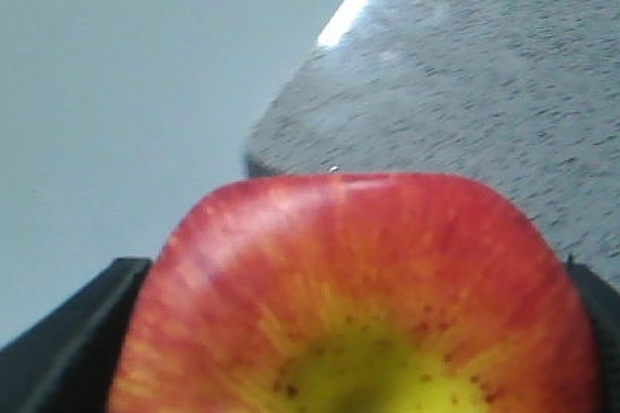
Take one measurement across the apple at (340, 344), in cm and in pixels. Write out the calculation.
Actual size: about 5.6 cm
Opposite edges: (124, 344), (592, 344)
Size in pixels = 592 - 124 = 468 px
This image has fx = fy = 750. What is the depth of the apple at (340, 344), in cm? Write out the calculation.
Depth = focal length * actual size / size in pixels = 750 * 5.6 / 468 = 9.0 cm
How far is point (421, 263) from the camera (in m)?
0.10
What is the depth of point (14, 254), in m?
1.22
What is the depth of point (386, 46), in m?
0.40
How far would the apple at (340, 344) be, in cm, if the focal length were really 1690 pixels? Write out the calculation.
Depth = focal length * actual size / size in pixels = 1690 * 5.6 / 468 = 20.2 cm
